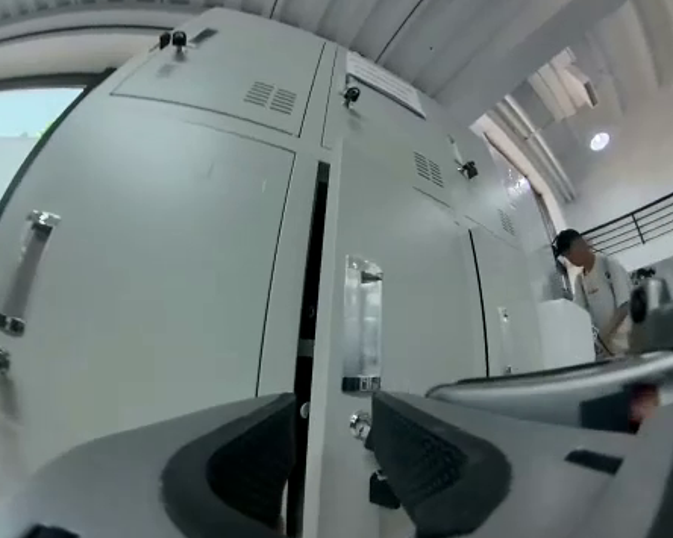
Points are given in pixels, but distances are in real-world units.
The distance from the point at (225, 426) to the point at (505, 118) is 518 cm.
Along the camera's viewing axis, the point at (367, 128) is 34 cm out.
Comparing the point at (266, 246) and the point at (225, 426), the smaller distance from the camera belongs to the point at (225, 426).
